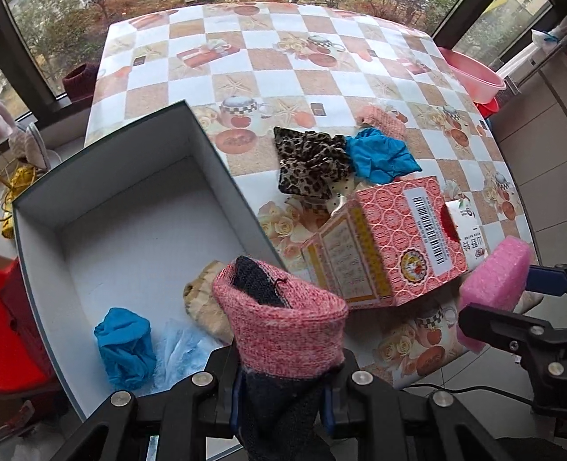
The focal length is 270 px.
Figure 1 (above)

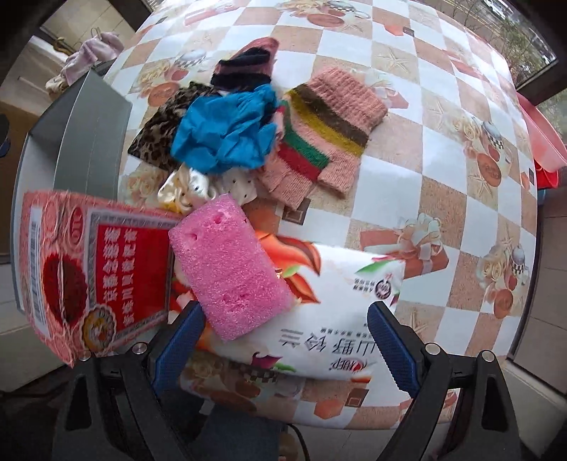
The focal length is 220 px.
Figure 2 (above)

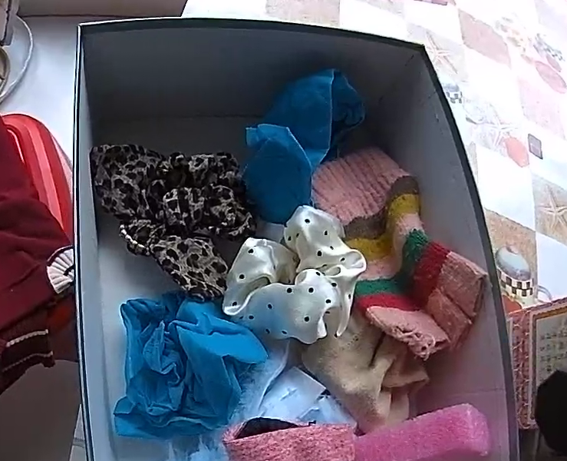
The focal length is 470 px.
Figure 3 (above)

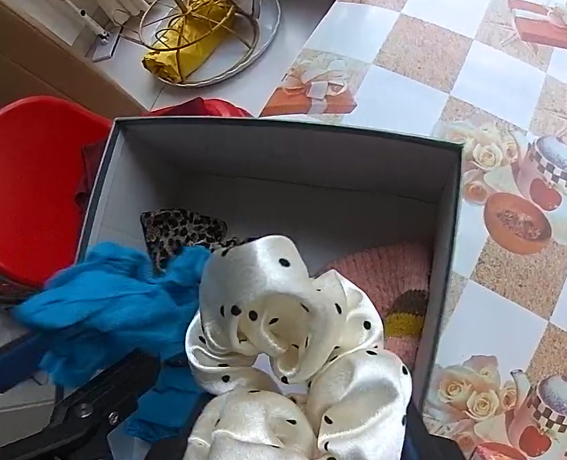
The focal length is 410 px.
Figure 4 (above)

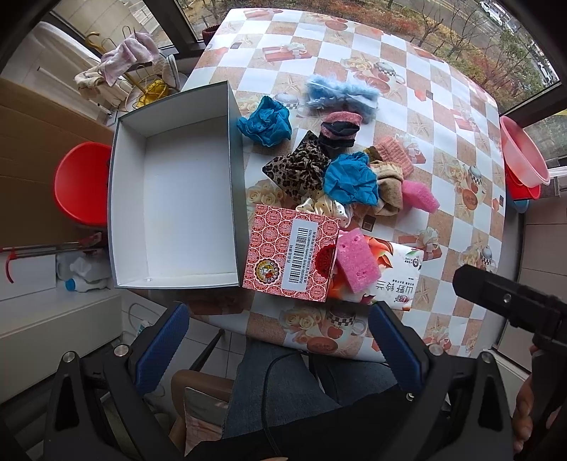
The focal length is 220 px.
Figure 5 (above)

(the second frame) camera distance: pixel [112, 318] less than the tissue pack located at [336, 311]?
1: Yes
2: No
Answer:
1
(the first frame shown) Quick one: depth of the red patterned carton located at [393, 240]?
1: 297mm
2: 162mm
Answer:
2
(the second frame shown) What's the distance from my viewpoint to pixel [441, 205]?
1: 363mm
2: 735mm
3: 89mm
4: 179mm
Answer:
4
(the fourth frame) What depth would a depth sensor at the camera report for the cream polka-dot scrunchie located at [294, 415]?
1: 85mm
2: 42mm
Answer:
1
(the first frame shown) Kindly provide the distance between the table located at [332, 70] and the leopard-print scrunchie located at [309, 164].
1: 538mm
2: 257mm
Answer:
2
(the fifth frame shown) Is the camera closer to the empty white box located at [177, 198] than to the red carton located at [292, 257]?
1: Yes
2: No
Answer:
2
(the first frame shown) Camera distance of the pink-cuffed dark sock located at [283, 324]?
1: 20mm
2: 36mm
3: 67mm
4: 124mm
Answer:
3
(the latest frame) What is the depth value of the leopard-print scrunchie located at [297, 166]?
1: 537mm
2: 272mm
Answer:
2
